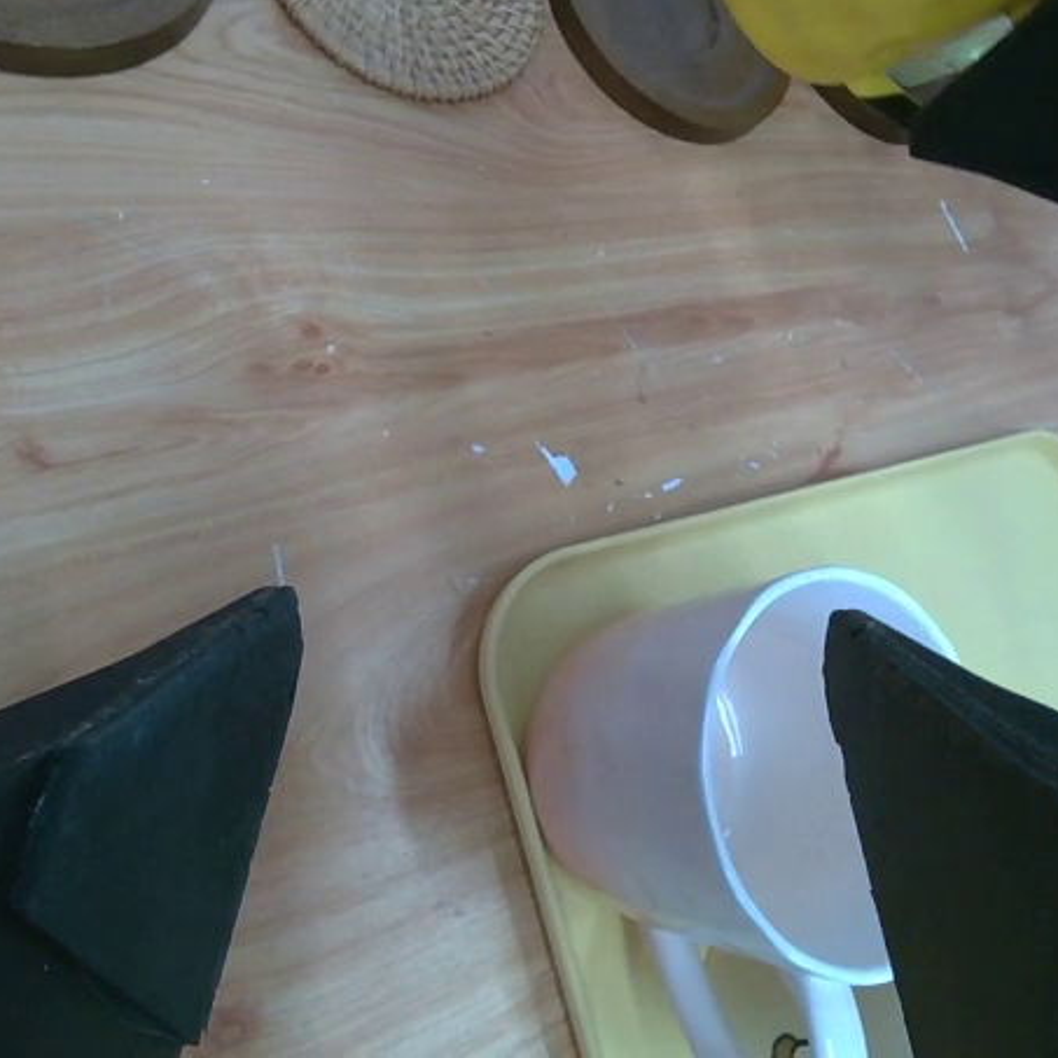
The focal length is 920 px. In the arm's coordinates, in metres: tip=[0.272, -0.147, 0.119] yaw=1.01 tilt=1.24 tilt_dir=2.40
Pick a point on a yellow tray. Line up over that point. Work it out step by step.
Yellow tray: pixel (993, 531)
Where the gripper would land: (370, 686)
Offset right in the picture ≈ 0.256 m
Offset up in the picture ≈ 0.084 m
Picture right, in the arm's axes = (cos(yaw), sin(yaw)) = (cos(1.01), sin(1.01)) = (0.532, 0.847)
Picture up, in the arm's axes = (-sin(yaw), cos(yaw)) = (-0.847, 0.532)
Move = offset right × picture right + offset up × picture up = 0.256 × (0.532, 0.847) + 0.084 × (-0.847, 0.532) = (0.065, 0.262) m
New position = tip + move = (0.272, -0.147) + (0.065, 0.262) = (0.337, 0.115) m
Distance to move = √(0.065² + 0.262²) = 0.270 m
Lined up to begin with (within 0.02 m)? 0.270 ≥ 0.02, so no
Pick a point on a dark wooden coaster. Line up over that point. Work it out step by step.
Dark wooden coaster: pixel (26, 5)
Where the gripper would land: (370, 686)
Offset right in the picture ≈ -0.111 m
Offset up in the picture ≈ 0.159 m
Picture right, in the arm's axes = (cos(yaw), sin(yaw)) = (cos(1.01), sin(1.01)) = (0.532, 0.847)
Picture up, in the arm's axes = (-sin(yaw), cos(yaw)) = (-0.847, 0.532)
Move = offset right × picture right + offset up × picture up = -0.111 × (0.532, 0.847) + 0.159 × (-0.847, 0.532) = (-0.194, -0.009) m
New position = tip + move = (0.272, -0.147) + (-0.194, -0.009) = (0.078, -0.156) m
Distance to move = √((-0.194)² + (-0.009)²) = 0.194 m
Lined up to begin with (within 0.02 m)? 0.194 ≥ 0.02, so no
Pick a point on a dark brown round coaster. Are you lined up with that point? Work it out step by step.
Dark brown round coaster: pixel (650, 29)
Where the gripper would land: (370, 686)
Offset right in the picture ≈ 0.078 m
Offset up in the picture ≈ 0.248 m
Picture right, in the arm's axes = (cos(yaw), sin(yaw)) = (cos(1.01), sin(1.01)) = (0.532, 0.847)
Picture up, in the arm's axes = (-sin(yaw), cos(yaw)) = (-0.847, 0.532)
Move = offset right × picture right + offset up × picture up = 0.078 × (0.532, 0.847) + 0.248 × (-0.847, 0.532) = (-0.169, 0.198) m
New position = tip + move = (0.272, -0.147) + (-0.169, 0.198) = (0.103, 0.051) m
Distance to move = √((-0.169)² + 0.198²) = 0.260 m
Lined up (within 0.02 m)? 0.260 ≥ 0.02, so no
